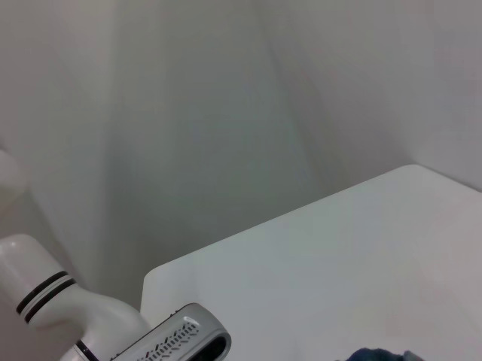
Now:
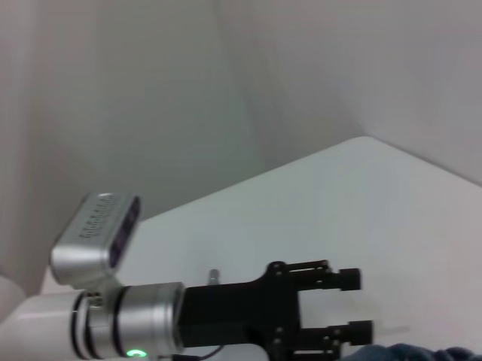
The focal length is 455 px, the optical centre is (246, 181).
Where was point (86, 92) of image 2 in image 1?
[163, 129]
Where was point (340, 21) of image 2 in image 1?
[390, 67]
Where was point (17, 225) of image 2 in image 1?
[103, 248]
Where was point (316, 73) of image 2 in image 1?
[370, 108]
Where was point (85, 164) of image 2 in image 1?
[161, 192]
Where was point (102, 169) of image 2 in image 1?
[175, 197]
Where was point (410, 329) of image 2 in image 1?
[454, 321]
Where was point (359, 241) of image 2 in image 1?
[412, 253]
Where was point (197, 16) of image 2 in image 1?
[259, 58]
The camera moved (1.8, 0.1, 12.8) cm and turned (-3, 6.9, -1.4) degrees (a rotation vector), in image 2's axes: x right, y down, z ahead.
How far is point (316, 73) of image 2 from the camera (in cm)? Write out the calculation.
Match in image 1: (370, 108)
Lens distortion: small
With the camera's turn undone = (370, 108) rotated by (3, -6.9, 1.4) degrees = (316, 88)
Shift in y = 88 - 73 = 15 px
Pixels from centre = 88 - 181 = -93 px
Depth = (focal length * move down - pixels from centre * move ahead) / shift = (455 * 0.1 - (-93) * 12.8) / 15 = (45.5 - (-1190.4)) / 15 = 1235.9 / 15 = 82.4 cm
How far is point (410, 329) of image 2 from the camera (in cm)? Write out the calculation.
Match in image 1: (454, 321)
Lens distortion: small
With the camera's turn undone = (454, 321) rotated by (3, -6.9, 1.4) degrees = (386, 294)
Shift in y = 294 - 329 = -35 px
Pixels from centre = 294 - 181 = 113 px
Depth = (focal length * move down - pixels from centre * move ahead) / shift = (455 * 0.1 - 113 * 12.8) / (-35) = (45.5 - 1446.4) / (-35) = -1400.9 / (-35) = 40.0 cm
